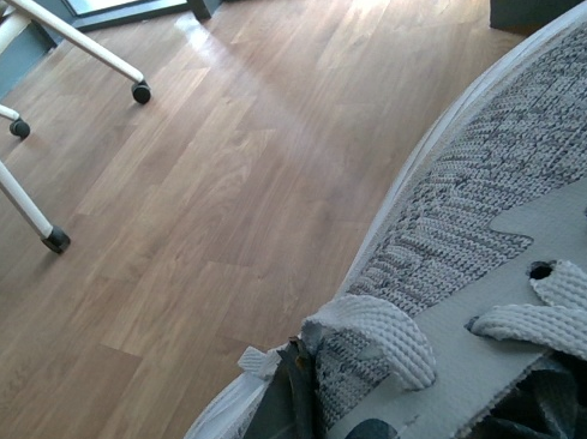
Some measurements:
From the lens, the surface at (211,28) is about 58.4in away.
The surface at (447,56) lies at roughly 36.5in from the camera.
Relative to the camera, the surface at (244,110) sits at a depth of 43.2in.
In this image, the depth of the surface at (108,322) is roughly 33.0in.
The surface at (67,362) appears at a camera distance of 32.0in.
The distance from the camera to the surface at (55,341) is 33.9in.
